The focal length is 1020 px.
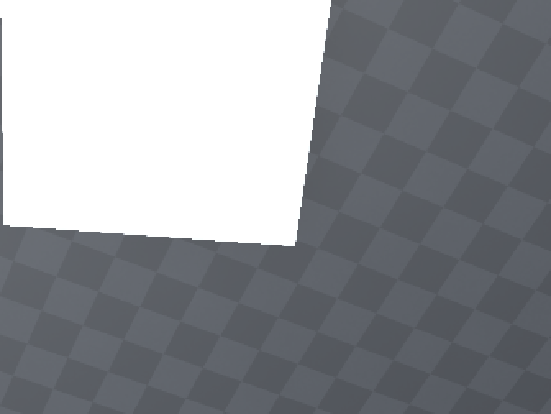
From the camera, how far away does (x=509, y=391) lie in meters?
0.242

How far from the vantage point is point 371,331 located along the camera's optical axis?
232 millimetres

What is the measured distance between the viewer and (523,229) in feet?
0.727

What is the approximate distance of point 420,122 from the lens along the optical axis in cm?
20.8

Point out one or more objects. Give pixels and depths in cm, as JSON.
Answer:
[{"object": "tile", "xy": [159, 82], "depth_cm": 19.5}]

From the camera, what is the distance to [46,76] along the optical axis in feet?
0.634

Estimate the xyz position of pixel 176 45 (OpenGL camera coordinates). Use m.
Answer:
(-0.019, 0.030, -0.192)

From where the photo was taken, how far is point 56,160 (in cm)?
20.2

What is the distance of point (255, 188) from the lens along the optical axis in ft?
0.680

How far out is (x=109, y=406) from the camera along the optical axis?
23.8cm
